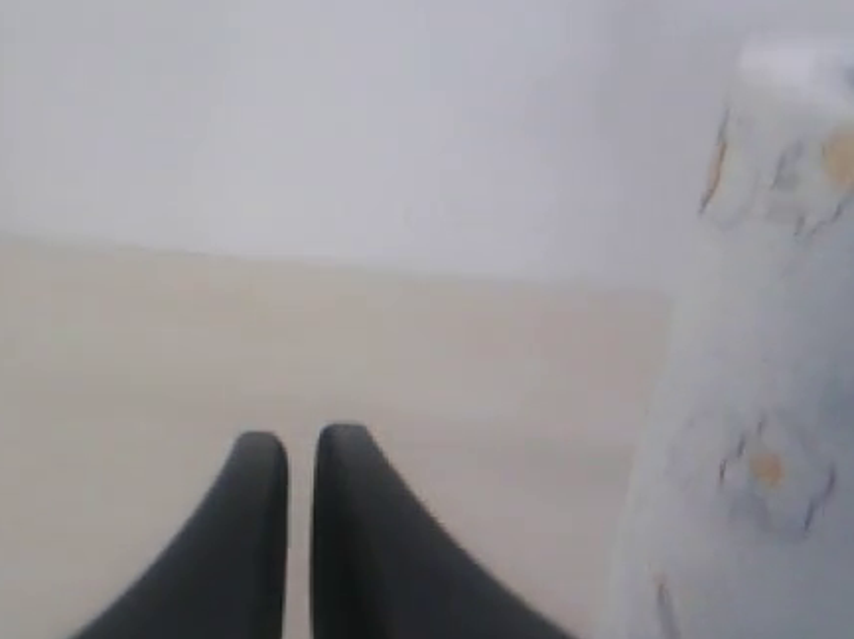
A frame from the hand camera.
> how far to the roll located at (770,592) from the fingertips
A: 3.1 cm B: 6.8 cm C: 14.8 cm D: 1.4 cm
C
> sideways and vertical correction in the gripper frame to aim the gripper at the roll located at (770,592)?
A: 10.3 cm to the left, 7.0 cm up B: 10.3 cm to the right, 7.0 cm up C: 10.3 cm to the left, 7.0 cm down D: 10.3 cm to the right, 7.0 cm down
D
